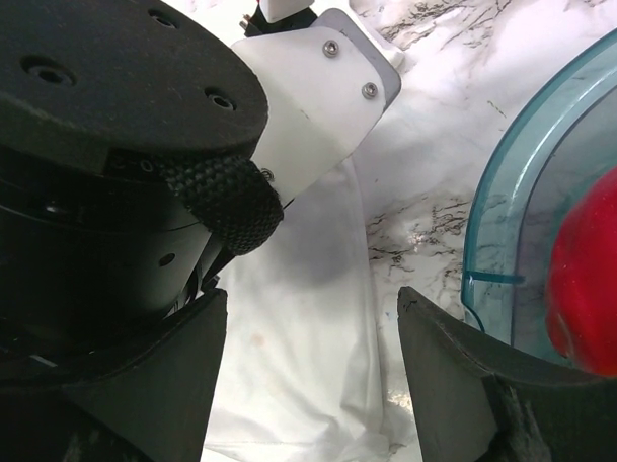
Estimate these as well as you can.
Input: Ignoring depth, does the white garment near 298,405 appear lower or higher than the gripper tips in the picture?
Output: Lower.
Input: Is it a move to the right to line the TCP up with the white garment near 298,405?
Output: No.
